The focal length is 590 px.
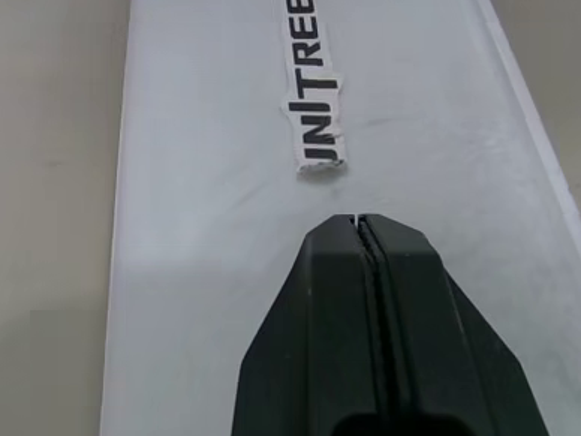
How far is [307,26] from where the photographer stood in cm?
12.0

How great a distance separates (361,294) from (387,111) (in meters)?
0.05

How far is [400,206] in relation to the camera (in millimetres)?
100

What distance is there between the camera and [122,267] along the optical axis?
11.3 centimetres

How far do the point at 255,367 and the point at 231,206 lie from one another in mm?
49

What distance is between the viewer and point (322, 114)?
11.1 centimetres

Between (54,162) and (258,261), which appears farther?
(54,162)

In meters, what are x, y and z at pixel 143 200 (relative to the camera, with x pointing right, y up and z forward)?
(-0.028, 0.004, 0.116)

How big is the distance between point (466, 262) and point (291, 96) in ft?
0.15

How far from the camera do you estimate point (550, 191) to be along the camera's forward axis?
0.329 ft

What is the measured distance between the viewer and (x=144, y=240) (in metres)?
0.11

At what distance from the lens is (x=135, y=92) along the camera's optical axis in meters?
0.13

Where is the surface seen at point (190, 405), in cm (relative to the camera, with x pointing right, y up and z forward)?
(-1.5, -2.8, 9.2)

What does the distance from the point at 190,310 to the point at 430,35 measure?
0.07m

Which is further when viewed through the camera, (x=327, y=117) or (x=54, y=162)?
(x=54, y=162)

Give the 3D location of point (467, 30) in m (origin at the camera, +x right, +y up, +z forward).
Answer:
(0.036, 0.038, 0.117)

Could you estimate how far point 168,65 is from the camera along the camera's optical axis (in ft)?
0.41

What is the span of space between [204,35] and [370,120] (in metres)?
0.04

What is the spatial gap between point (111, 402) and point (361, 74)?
7.5 cm

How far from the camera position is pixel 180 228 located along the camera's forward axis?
0.364ft

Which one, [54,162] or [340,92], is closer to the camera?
[340,92]
